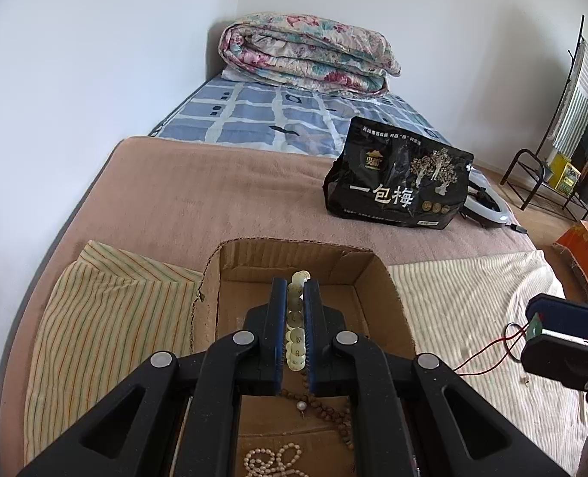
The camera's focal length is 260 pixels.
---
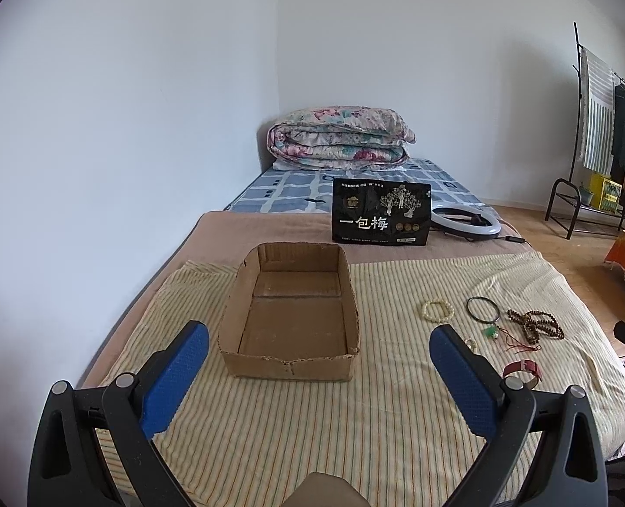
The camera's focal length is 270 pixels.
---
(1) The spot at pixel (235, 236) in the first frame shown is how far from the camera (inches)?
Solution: about 13.0 inches
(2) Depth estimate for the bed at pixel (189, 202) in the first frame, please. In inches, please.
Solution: about 13.9 inches
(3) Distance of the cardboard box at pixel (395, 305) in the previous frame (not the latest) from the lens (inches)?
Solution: about 9.0 inches
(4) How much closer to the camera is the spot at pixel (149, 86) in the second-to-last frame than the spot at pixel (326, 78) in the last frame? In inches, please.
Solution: 39.5 inches
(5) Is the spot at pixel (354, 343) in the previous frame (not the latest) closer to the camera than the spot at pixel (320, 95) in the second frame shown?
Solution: yep
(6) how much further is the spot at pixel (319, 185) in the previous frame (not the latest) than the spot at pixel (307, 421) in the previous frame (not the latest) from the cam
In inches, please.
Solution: about 10.0 inches
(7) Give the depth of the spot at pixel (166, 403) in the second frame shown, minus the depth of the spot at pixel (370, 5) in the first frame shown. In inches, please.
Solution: -35.6 inches
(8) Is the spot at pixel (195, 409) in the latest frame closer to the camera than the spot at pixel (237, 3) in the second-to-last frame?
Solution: yep
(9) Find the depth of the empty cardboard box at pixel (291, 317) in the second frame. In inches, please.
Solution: about 16.4 inches
